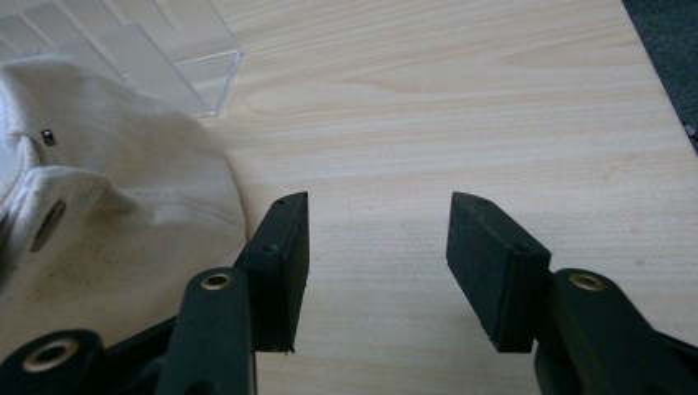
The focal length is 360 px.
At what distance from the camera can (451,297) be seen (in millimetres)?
133

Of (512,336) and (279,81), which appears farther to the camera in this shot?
(279,81)

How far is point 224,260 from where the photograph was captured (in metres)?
0.15

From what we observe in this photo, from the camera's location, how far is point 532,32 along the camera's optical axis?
0.19 meters

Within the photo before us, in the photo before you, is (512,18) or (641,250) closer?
(641,250)

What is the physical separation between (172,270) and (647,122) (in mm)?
189

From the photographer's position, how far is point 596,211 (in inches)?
5.24

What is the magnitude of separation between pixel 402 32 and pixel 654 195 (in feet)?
0.52

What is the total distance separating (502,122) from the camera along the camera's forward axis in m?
0.17

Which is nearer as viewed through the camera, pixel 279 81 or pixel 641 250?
pixel 641 250

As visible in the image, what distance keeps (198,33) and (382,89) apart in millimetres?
166

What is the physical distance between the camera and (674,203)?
0.13 metres

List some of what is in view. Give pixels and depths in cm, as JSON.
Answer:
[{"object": "white cap", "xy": [116, 223], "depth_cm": 9.6}]

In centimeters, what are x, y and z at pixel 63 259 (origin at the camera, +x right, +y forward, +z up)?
(-7.6, 9.5, -1.7)

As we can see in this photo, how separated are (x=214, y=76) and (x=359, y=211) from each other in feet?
0.54

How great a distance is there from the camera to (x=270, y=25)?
0.27 m

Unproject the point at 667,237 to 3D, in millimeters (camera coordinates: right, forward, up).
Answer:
(109, 122, -14)

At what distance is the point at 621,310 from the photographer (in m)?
0.06
